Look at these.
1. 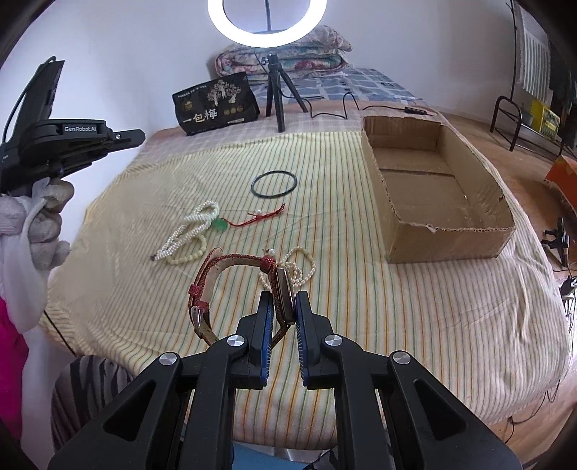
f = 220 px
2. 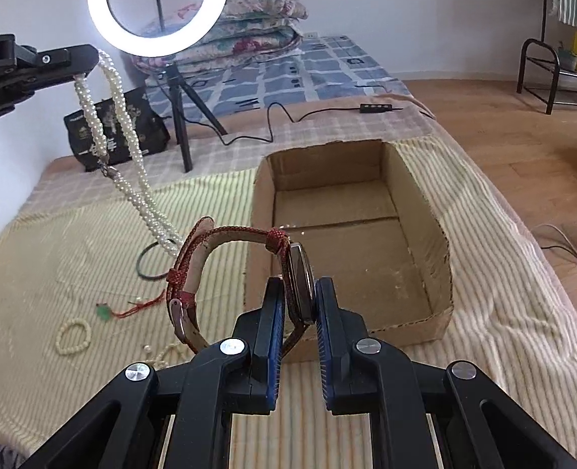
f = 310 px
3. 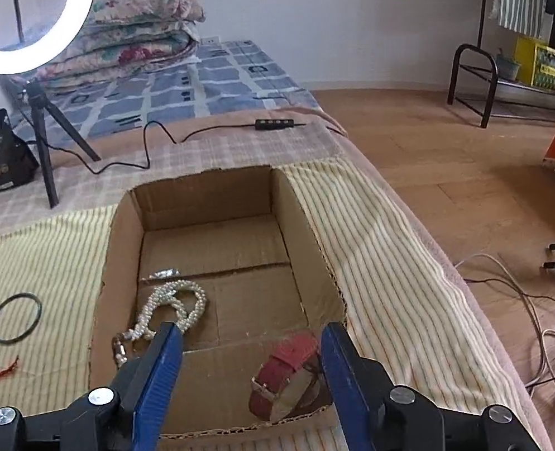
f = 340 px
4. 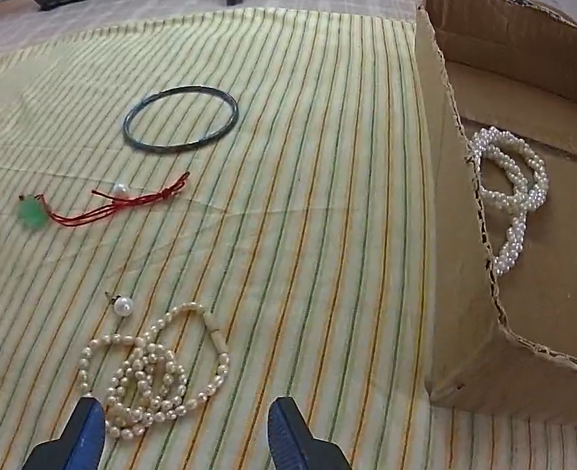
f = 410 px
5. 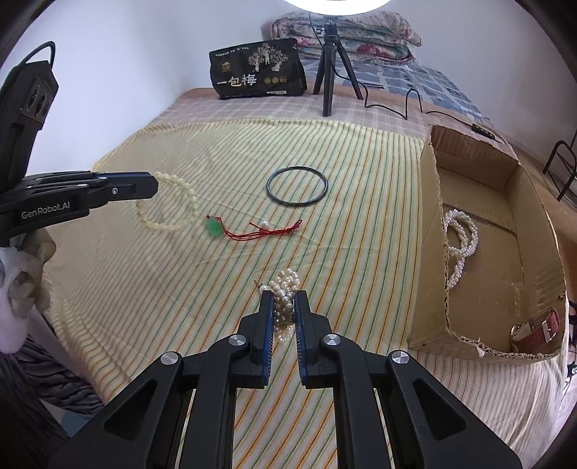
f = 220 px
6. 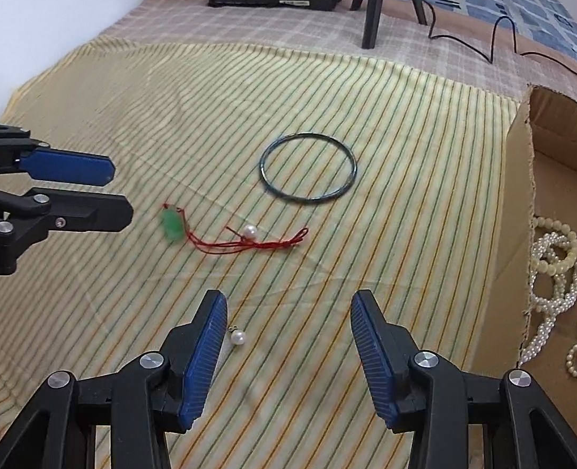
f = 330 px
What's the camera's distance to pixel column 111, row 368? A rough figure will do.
Approx. 167 millimetres.
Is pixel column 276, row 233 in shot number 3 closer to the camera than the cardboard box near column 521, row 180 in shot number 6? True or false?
False.
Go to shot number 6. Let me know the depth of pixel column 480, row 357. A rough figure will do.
Approx. 141 millimetres.
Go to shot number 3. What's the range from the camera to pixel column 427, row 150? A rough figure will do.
Approx. 1239 millimetres.
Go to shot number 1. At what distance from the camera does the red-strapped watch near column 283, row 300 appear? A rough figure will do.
Approx. 109 millimetres.
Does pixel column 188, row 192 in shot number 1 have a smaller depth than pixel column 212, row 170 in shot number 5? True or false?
False.
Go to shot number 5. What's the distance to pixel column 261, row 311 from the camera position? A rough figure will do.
Approx. 98 millimetres.
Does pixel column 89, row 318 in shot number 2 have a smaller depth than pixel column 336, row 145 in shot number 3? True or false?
True.
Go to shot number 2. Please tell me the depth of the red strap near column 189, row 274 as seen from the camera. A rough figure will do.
Approx. 107 millimetres.
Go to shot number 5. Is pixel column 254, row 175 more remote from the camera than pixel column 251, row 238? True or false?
True.
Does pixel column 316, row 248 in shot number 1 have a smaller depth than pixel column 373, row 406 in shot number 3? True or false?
False.
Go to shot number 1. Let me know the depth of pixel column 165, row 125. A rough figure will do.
Approx. 701 millimetres.
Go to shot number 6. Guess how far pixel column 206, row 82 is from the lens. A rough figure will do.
Approx. 304 millimetres.
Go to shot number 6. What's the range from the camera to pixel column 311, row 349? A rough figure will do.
Approx. 168 millimetres.
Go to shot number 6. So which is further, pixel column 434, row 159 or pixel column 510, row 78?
Pixel column 510, row 78.
